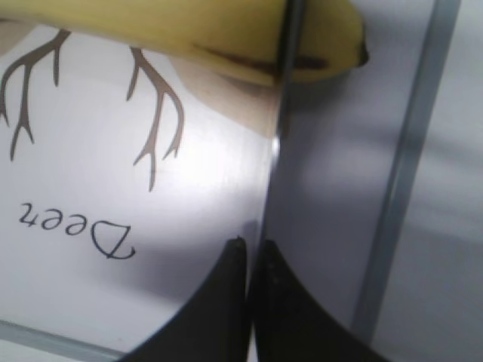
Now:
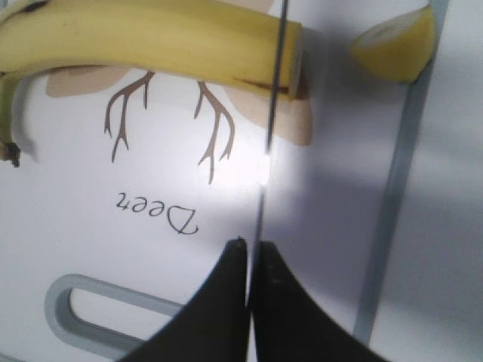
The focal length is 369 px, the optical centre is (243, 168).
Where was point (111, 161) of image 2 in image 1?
[9, 159]
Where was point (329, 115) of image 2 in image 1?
[313, 99]
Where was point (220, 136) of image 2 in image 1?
[165, 125]
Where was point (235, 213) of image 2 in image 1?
[185, 230]
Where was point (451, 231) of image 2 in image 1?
[464, 251]
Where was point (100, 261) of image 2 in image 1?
[0, 295]
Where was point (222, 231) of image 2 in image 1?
[168, 255]
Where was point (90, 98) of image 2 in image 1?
out of view
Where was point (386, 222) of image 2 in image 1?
[383, 241]
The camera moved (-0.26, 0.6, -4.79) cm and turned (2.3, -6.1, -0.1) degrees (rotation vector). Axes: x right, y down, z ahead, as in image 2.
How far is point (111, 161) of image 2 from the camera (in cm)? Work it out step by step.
Match in image 1: (9, 159)
Lens distortion: small
Without the rotation = (9, 159) rotated by (-2.3, 6.1, 0.1) degrees = (61, 174)
Disparity in x = 61 − 111 = -50 px
Pixels from centre = 61 − 243 = -182 px
Depth = (focal length × move right − pixels from centre × move ahead) ÷ disparity = (369 × (-0.26) − (-182) × (-4.79)) ÷ (-50) = (-95.94 − 871.78) ÷ (-50) = -967.72 ÷ (-50) = 19.4 cm
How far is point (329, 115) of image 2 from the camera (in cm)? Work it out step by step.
Match in image 1: (313, 99)
Lens distortion: small
Without the rotation = (313, 99) rotated by (-2.3, 6.1, 0.1) degrees = (354, 113)
Disparity in x = 354 − 329 = 25 px
Pixels from centre = 354 − 243 = 111 px
Depth = (focal length × move right − pixels from centre × move ahead) ÷ disparity = (369 × (-0.26) − 111 × (-4.79)) ÷ 25 = (-95.94 − (-531.69)) ÷ 25 = 435.75 ÷ 25 = 17.4 cm
